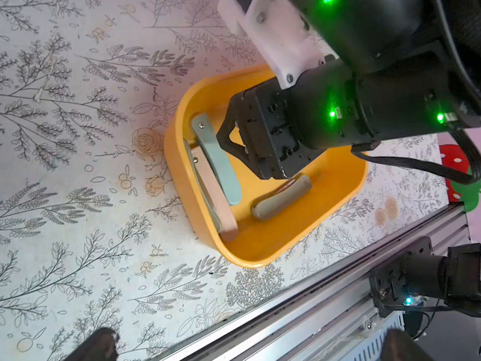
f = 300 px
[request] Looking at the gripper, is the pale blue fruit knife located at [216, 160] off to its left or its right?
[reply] Left.
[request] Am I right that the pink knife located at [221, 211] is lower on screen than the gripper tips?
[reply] No.
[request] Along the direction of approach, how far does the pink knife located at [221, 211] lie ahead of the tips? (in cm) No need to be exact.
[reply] 20 centimetres.
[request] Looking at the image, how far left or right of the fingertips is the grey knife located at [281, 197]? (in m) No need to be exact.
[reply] 0.03 metres to the right.
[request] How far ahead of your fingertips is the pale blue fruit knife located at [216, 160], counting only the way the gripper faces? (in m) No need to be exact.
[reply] 0.22 metres.
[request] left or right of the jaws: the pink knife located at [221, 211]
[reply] Left.
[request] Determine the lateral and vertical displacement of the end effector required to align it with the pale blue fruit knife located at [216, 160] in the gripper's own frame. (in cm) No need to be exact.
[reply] 4 centimetres to the left; 5 centimetres down.
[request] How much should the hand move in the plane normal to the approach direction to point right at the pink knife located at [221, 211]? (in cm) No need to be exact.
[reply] 4 centimetres to the left; 9 centimetres down.
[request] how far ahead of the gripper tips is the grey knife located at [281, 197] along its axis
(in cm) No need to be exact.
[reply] 25 centimetres.
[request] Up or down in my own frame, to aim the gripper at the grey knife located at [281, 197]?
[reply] Down.
